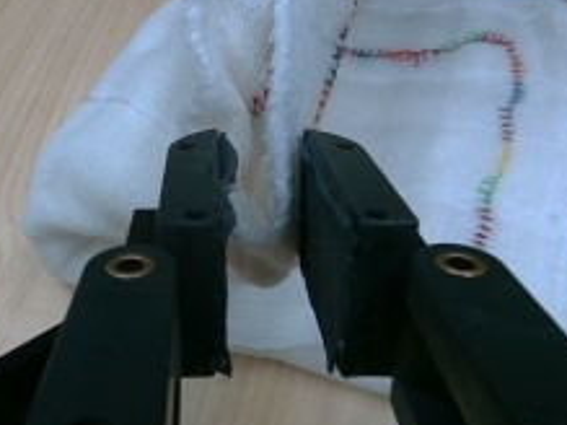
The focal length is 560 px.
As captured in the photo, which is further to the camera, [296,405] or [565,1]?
[565,1]

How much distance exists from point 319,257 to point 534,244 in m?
0.11

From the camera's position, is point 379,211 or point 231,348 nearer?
point 379,211

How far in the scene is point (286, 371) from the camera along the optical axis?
158mm

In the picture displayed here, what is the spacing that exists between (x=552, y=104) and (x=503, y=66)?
0.84 inches

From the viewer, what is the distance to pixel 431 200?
18.1 cm

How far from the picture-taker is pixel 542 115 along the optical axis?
0.640 feet

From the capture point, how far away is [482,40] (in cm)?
21.0

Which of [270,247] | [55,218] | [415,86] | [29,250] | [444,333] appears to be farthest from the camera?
[415,86]

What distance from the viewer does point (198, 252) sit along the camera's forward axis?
0.08 meters

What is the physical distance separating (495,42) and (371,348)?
16.2cm

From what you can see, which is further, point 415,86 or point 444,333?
point 415,86

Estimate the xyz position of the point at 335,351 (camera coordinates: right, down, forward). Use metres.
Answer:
(0.007, 0.021, 0.087)

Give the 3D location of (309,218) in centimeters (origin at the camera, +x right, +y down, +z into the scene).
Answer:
(0.4, 0.1, 9.5)

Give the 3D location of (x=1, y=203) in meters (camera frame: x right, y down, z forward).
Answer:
(-0.096, -0.003, 0.181)

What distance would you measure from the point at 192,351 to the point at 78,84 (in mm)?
154

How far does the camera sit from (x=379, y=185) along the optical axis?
0.280 ft

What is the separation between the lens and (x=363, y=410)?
154 millimetres

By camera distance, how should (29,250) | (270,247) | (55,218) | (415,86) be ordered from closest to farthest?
(270,247) < (55,218) < (29,250) < (415,86)

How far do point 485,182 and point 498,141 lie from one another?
0.055ft

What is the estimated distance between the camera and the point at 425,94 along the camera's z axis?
19.9 centimetres

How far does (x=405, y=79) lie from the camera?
20.1cm
